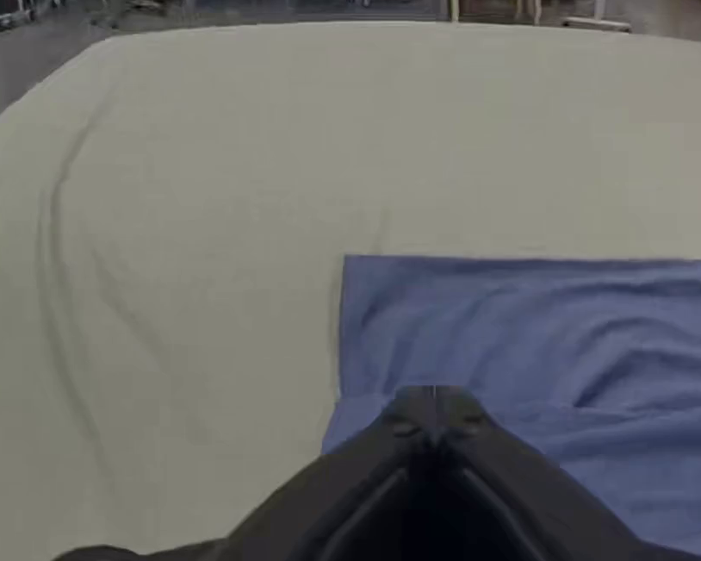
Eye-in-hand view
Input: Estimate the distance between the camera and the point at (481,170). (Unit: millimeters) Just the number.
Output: 629
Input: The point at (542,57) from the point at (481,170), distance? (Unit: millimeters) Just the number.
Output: 519
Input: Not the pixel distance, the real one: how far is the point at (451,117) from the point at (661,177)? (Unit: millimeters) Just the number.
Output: 344
